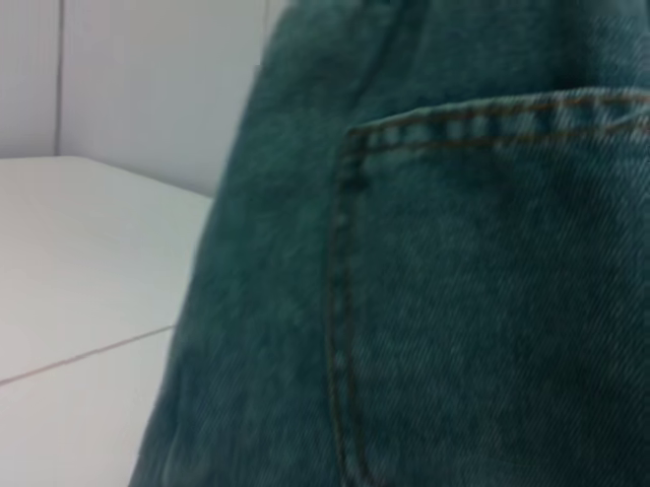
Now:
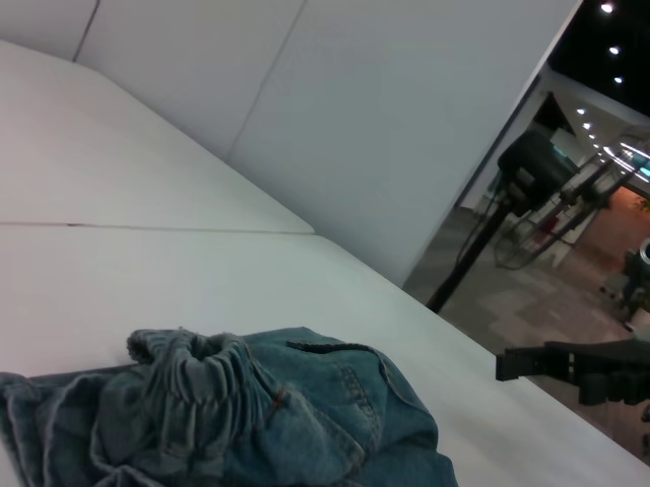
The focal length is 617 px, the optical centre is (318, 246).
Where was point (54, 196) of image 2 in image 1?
out of view
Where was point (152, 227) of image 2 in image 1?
[101, 346]
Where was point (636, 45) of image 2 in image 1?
out of view
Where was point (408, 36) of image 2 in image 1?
out of view
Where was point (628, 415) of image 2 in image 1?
out of view
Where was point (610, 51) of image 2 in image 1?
out of view
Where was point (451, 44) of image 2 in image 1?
out of view
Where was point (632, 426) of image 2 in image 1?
out of view
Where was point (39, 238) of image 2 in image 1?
out of view
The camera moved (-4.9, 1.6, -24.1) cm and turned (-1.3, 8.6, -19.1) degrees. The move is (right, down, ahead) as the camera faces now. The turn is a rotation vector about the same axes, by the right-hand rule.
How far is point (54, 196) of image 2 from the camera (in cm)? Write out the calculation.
Match in image 1: out of view, so can't triangulate
Depth ≈ 57.9 cm
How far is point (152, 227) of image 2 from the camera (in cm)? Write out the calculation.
Match in image 1: (101, 346)
Lens distortion: small
Corrected for the turn = (101, 346) rotated by (1.3, -8.6, 19.1) degrees = (-28, 241)
Parallax in x = -28 − 152 = -180 px
Pixels from centre = -28 − 318 = -346 px
Depth = (focal length × move right − pixels from centre × move ahead) / parallax = (617 × (-4.9) − (-346) × (-24.1)) / (-180) = (-3023.3 − 8338.6) / (-180) = -11361.9 / (-180) = 63.1 cm
